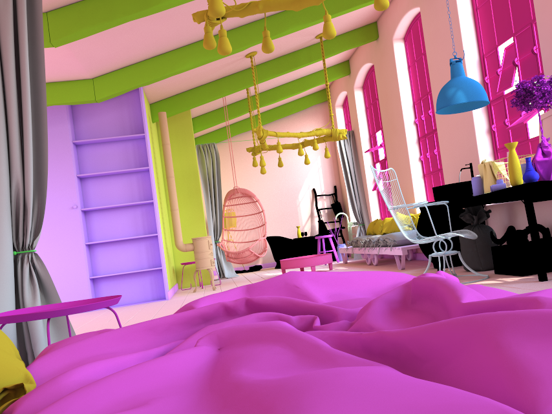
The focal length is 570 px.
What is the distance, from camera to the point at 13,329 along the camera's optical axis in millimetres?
3223

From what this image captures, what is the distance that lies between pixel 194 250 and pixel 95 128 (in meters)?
2.28

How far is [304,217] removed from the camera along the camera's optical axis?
543 inches

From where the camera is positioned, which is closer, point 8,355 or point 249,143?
point 8,355

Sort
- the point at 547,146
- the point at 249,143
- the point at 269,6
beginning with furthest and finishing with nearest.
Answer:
1. the point at 249,143
2. the point at 547,146
3. the point at 269,6

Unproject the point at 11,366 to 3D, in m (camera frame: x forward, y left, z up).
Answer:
(1.26, 0.57, -0.35)

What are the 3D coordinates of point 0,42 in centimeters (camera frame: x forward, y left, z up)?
(353, 165, 98)

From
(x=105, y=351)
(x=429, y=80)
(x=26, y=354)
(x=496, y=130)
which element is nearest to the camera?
(x=105, y=351)

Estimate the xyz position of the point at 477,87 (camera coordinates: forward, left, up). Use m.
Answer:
(5.54, -1.96, 1.16)

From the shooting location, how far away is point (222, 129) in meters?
13.5

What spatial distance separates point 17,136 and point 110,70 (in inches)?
159

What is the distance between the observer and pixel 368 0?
7.77m

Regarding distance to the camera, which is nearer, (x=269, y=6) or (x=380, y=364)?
(x=380, y=364)

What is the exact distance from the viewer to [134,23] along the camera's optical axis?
6.22 meters

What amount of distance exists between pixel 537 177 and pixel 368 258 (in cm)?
474

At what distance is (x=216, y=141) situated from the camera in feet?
44.3

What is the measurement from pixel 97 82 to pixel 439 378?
705 centimetres

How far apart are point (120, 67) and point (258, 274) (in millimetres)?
5258

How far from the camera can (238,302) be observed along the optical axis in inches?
65.0

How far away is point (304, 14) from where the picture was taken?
301 inches

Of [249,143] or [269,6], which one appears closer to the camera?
[269,6]

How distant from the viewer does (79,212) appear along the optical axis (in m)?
7.91

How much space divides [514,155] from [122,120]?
5.49 meters
